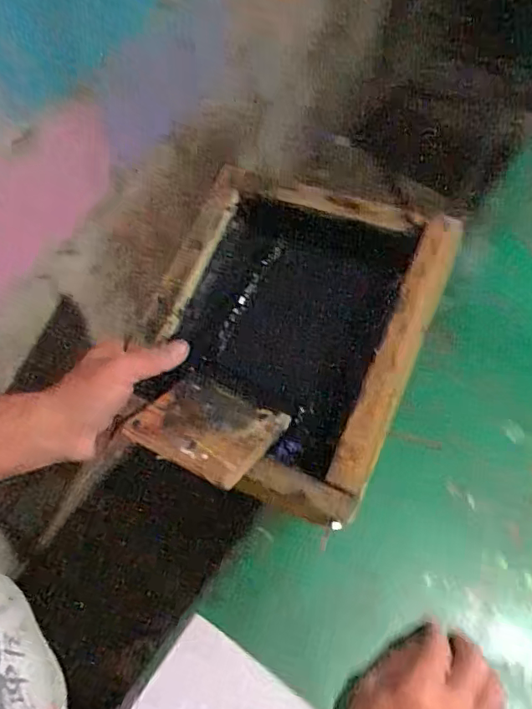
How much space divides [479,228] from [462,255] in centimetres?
4.5

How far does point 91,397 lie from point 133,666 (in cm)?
24.6

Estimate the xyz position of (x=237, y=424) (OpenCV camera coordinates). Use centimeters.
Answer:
(-2.3, 5.7, 45.1)

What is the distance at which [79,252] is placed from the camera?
0.95 m

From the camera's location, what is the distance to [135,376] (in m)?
0.47

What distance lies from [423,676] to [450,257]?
0.35 m

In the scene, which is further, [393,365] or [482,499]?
[482,499]

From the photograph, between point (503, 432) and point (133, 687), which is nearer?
point (133, 687)

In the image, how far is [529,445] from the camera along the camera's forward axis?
633 millimetres

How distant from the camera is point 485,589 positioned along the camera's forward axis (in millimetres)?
550

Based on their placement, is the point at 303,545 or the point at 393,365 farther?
the point at 303,545

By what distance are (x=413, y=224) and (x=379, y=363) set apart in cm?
12.9

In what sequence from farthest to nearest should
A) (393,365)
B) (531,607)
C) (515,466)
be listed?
(515,466) → (531,607) → (393,365)

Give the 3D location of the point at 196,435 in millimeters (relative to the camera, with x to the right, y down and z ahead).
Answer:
(-55, 63, 432)

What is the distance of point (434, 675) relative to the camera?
1.493 feet

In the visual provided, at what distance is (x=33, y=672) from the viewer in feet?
1.33

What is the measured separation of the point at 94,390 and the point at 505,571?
44.4 cm

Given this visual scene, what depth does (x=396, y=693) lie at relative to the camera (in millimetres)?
450

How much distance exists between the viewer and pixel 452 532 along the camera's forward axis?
1.906 ft

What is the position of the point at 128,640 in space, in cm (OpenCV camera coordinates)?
(-12.5, 26.0, 50.2)

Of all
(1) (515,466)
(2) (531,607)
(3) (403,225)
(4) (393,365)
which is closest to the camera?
(4) (393,365)

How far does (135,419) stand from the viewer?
0.44 m
